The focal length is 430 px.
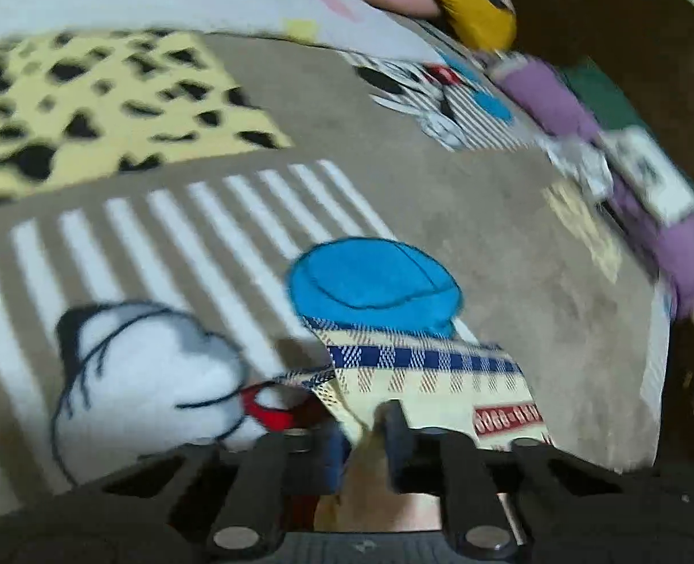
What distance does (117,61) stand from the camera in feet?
0.830

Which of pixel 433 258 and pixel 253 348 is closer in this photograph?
pixel 253 348

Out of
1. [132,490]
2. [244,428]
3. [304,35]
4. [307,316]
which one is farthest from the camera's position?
[304,35]

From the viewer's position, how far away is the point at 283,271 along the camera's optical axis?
0.209 meters

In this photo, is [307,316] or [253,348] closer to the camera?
[253,348]

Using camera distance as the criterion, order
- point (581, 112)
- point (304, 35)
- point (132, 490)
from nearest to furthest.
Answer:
point (132, 490), point (304, 35), point (581, 112)

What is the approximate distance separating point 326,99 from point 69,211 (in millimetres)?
246

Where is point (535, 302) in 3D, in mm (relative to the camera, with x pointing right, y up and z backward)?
(145, -15, -308)

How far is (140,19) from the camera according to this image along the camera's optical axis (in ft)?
0.981

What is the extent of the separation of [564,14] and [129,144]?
1.177m

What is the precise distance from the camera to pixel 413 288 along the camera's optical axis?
0.249 metres

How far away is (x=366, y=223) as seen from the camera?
26.5 cm

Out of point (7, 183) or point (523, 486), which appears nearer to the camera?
point (523, 486)

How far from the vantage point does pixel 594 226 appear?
0.510 m

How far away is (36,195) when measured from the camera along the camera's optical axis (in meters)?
0.160

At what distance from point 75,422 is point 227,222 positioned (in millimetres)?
124

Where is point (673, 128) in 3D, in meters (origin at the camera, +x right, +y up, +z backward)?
(0.821, 0.410, -0.806)

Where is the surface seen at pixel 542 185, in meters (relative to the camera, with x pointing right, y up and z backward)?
(0.240, 0.122, -0.485)

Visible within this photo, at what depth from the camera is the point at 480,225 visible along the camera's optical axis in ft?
1.107

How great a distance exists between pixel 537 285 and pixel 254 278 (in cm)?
23.6

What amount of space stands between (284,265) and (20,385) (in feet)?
0.443

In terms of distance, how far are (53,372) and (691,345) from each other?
1.073 metres

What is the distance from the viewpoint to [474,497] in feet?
0.231
